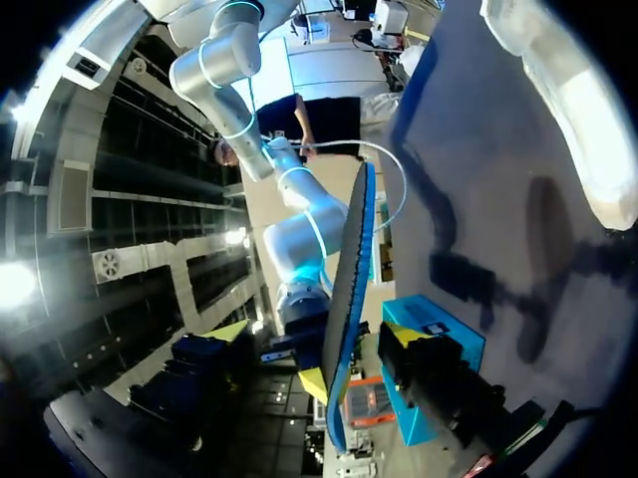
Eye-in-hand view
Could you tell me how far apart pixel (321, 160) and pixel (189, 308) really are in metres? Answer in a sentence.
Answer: They're about 5.43 meters apart.
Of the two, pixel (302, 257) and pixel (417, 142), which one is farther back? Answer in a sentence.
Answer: Pixel (417, 142) is the more distant one.
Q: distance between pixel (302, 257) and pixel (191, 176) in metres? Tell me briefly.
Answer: Best guess: 6.46 meters.
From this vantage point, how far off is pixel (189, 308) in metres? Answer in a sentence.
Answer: The depth is 5.01 meters.
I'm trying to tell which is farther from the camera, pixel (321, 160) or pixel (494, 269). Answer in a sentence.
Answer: Pixel (321, 160) is further.
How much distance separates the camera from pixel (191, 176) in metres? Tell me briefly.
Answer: Close to 5.26 meters.
